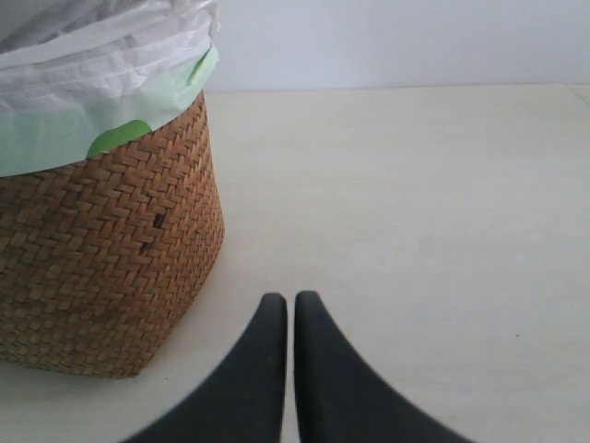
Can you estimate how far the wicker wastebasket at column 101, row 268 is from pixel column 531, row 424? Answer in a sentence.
Going straight from pixel column 531, row 424 to the wicker wastebasket at column 101, row 268 covers 258 mm.

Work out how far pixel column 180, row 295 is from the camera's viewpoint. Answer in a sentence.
The distance between the camera and pixel column 180, row 295 comes out to 313 mm.

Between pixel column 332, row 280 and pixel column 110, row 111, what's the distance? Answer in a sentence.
As the crow flies, pixel column 332, row 280 to pixel column 110, row 111 is 215 mm.

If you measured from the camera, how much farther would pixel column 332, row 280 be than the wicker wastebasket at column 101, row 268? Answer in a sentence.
The offset in depth of pixel column 332, row 280 relative to the wicker wastebasket at column 101, row 268 is 114 mm.

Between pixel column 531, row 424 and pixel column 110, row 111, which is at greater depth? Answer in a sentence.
Given pixel column 531, row 424 and pixel column 110, row 111, the farther one from the lens is pixel column 531, row 424.

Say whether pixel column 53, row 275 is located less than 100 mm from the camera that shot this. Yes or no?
No

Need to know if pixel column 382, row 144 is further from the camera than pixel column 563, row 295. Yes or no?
Yes

